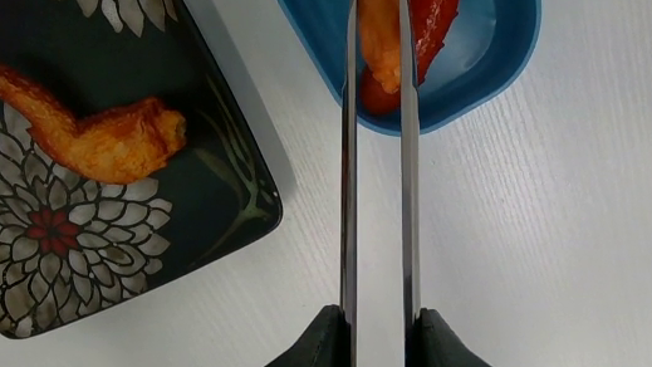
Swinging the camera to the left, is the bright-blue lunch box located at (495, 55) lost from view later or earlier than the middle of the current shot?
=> earlier
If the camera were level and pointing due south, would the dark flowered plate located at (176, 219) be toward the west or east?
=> east
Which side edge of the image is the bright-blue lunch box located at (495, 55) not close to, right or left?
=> left
